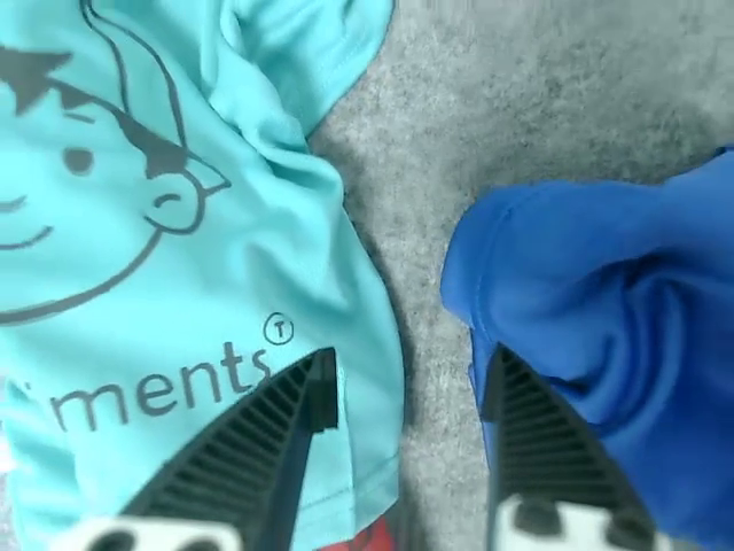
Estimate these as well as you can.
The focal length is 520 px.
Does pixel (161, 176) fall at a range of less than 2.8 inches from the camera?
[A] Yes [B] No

B

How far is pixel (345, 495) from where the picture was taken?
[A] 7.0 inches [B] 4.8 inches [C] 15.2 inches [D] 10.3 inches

A

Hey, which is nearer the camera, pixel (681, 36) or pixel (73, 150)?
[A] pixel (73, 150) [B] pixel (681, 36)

A

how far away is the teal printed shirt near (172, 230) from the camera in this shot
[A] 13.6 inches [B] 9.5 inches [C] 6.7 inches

C

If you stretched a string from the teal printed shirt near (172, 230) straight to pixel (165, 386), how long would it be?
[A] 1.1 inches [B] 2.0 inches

B

